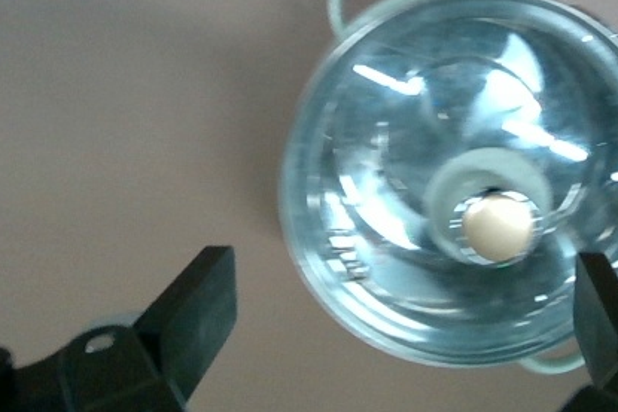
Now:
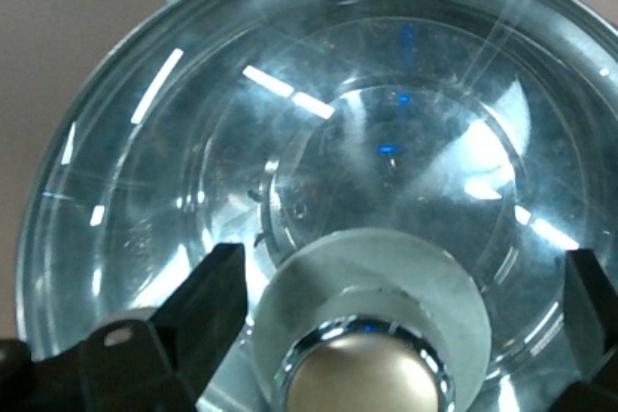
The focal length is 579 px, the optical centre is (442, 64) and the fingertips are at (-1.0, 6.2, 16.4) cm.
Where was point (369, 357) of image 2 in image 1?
[497, 207]
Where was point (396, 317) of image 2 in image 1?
[504, 188]
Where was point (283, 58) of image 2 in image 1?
[389, 57]
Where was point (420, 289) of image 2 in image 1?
[509, 175]
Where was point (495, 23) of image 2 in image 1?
[522, 23]
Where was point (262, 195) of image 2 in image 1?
[377, 145]
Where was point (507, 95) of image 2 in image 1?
[523, 58]
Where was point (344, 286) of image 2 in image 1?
[471, 179]
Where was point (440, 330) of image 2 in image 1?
[525, 192]
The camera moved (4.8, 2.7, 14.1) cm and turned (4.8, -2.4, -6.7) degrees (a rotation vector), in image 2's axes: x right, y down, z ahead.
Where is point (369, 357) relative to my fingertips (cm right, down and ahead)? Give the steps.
Match in image 1: (497, 207)
Lens distortion: small
With the camera's turn undone = (497, 207) rotated by (-4.8, 2.4, 6.7) degrees = (503, 267)
Shift in x = 503 − 369 = 134 px
Pixels from centre = 503 − 442 = 61 px
Depth = (focal length × move right − pixels from centre × move ahead) / shift = (579 × 4.8 − 61 × 14.1) / 134 = (2779.2 − 860.1) / 134 = 1919.1 / 134 = 14.3 cm
Right of the camera = (x − centre x) × depth / focal length = (369 − 442) × 14.3 / 579 = -1.8 cm
Down from the camera = (y − centre y) × depth / focal length = (357 − 64) × 14.3 / 579 = 7.2 cm
From the fingertips = (right, down, depth) − fingertips = (-1.8, 7.2, 14.3) − (-1.0, 6.2, 16.4) = (-0.8, 1.0, -2.1) cm
Is that point where the fingertips would close? yes
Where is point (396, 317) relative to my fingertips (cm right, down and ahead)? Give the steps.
Match in image 1: (504, 188)
Lens distortion: small
With the camera's turn undone = (504, 188) rotated by (-4.8, 2.4, 6.7) degrees = (512, 249)
Shift in x = 512 − 396 = 116 px
Pixels from centre = 512 − 442 = 70 px
Depth = (focal length × move right − pixels from centre × move ahead) / shift = (579 × 4.8 − 70 × 14.1) / 116 = (2779.2 − 987) / 116 = 1792.2 / 116 = 15.5 cm
Right of the camera = (x − centre x) × depth / focal length = (396 − 442) × 15.5 / 579 = -1.2 cm
Down from the camera = (y − centre y) × depth / focal length = (317 − 64) × 15.5 / 579 = 6.8 cm
From the fingertips = (right, down, depth) − fingertips = (-1.2, 6.8, 15.5) − (-1.0, 6.2, 16.4) = (-0.2, 0.6, -0.9) cm
Is that point where the fingertips would close? yes
